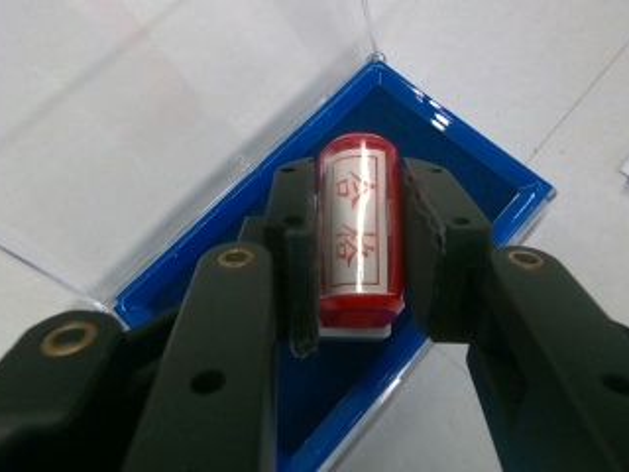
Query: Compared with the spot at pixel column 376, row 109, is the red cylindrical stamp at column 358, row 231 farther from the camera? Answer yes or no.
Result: no
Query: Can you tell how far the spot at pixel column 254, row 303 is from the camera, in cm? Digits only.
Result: 6.8
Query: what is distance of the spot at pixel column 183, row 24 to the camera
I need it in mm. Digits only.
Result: 194
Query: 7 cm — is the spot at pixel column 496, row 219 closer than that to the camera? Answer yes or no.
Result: no
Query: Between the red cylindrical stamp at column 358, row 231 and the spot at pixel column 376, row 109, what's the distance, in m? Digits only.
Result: 0.075
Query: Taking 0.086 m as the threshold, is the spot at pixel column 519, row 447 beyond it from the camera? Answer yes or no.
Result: no
